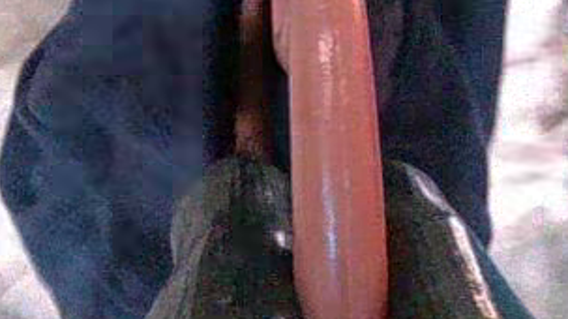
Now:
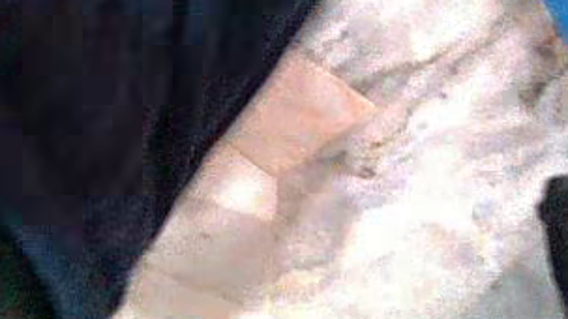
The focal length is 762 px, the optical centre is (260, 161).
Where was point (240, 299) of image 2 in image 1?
hidden
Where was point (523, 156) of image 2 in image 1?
[522, 172]
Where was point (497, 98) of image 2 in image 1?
[519, 112]
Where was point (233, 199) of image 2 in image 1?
hidden
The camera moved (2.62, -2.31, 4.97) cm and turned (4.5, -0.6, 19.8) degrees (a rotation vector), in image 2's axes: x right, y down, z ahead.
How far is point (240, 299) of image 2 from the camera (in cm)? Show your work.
Same point in image 1: hidden, so can't triangulate
Depth ≈ 90.9 cm
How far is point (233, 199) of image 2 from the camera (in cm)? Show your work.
Same point in image 1: hidden, so can't triangulate
Depth ≈ 100.8 cm
